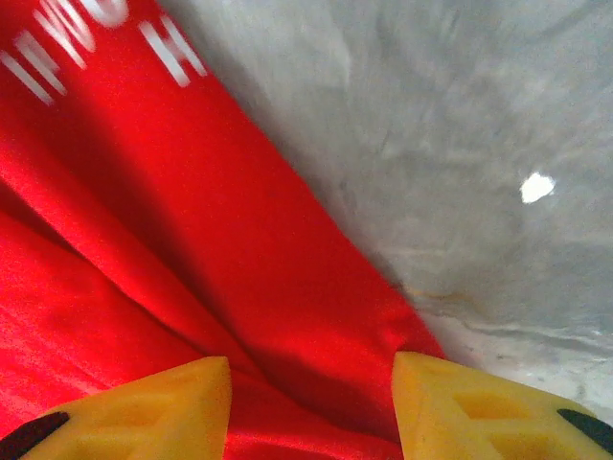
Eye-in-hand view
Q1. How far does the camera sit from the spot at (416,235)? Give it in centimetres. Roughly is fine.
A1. Approx. 8 cm.

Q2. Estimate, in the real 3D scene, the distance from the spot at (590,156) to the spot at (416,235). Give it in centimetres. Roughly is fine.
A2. Approx. 3 cm.

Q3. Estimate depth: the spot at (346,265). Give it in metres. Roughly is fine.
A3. Approx. 0.08 m.

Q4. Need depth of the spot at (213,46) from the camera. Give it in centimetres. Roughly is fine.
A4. Approx. 7 cm.

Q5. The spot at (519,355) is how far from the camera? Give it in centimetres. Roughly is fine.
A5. Approx. 9 cm.

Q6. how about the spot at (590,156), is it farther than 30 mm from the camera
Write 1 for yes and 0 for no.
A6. 1

